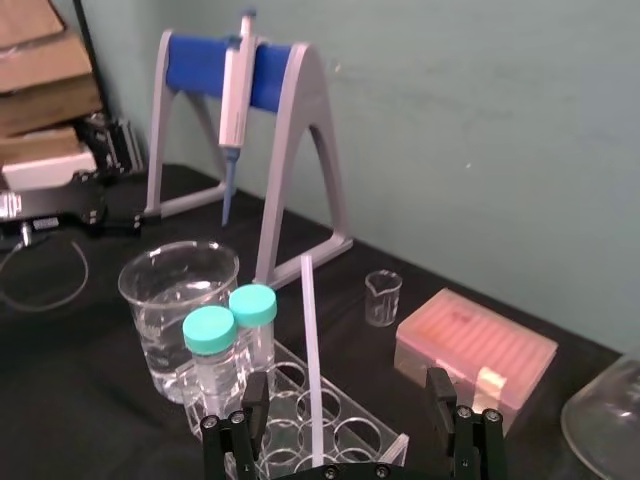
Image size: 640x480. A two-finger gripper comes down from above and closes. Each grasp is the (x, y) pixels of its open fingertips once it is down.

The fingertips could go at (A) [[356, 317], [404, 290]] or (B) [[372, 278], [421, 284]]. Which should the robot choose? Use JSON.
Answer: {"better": "A", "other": "misses"}

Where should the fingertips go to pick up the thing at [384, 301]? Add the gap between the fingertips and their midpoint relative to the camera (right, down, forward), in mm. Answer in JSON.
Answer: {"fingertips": [[354, 299], [407, 306]], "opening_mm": 59, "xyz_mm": [63, 64, 442]}

